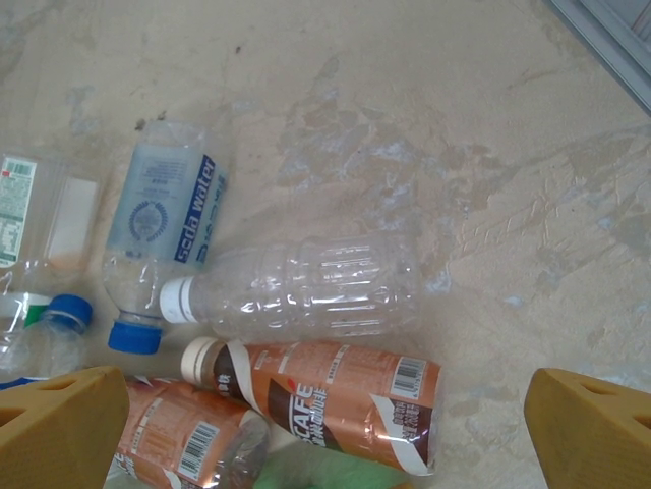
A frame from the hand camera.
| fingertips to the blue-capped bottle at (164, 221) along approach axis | 17.0 cm |
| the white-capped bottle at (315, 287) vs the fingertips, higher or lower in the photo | higher |
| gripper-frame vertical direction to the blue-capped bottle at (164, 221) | down |
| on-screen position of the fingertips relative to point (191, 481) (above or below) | above |
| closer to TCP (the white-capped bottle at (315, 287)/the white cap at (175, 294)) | the white-capped bottle |
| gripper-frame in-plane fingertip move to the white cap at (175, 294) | left by 9.7 cm; down by 7.3 cm |
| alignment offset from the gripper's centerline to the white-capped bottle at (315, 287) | left by 0.6 cm; down by 5.0 cm |
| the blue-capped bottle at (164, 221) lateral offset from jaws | left by 10.7 cm |
